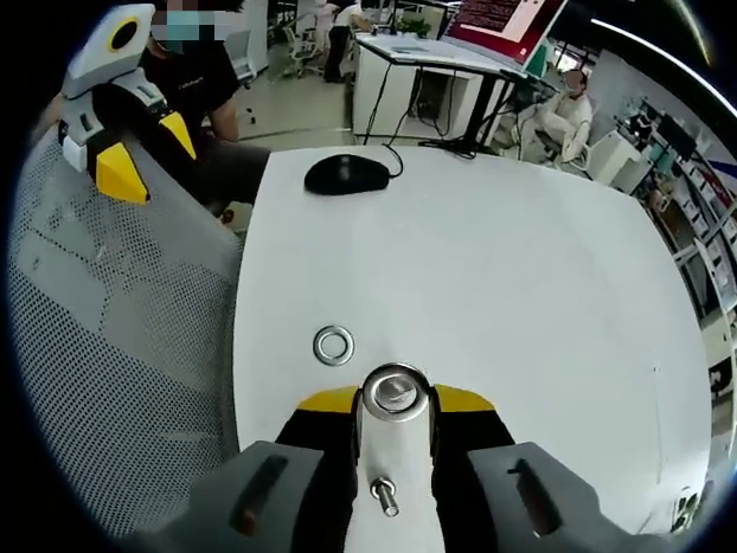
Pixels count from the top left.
camera to the surface at (346, 90) distance pls
[cm] Roughly is fine. Number only.
248
what is distance of the surface at (239, 405) to the camera
[cm] Roughly is fine. Number only.
18
Estimate, in the real 3D scene, the distance from the surface at (296, 92) to the washer @ (395, 391). [cm] Roughly is fine. Number only.
343
